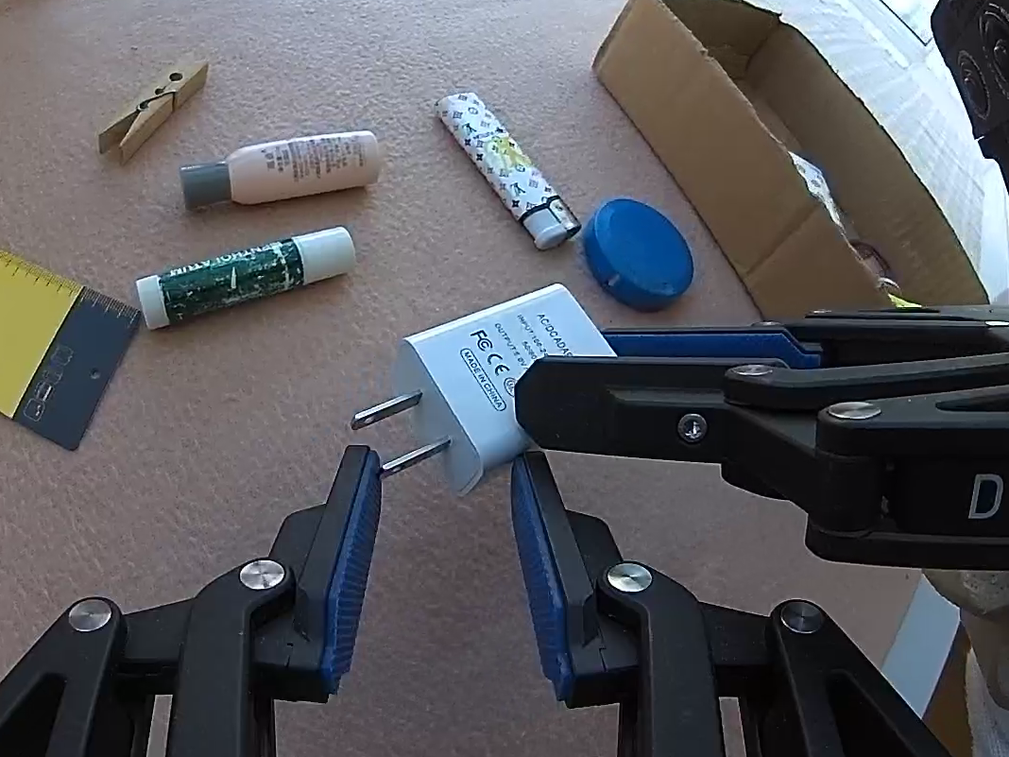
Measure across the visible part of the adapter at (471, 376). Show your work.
True size ≈ 3.2 cm
Endpoints: (435, 327), (525, 447)
Size in pixels = √((525 - 435)² + (447 - 327)²) = 150 px
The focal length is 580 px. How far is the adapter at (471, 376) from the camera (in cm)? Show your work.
Distance from the camera = focal length × true size / size in pixels = 580 × 3.2 / 150 = 12.4 cm
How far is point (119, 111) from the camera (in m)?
0.20
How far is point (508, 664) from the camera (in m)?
0.14
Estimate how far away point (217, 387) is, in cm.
16.3
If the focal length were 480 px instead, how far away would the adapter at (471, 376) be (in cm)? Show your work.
Distance from the camera = focal length × true size / size in pixels = 480 × 3.2 / 150 = 10.2 cm
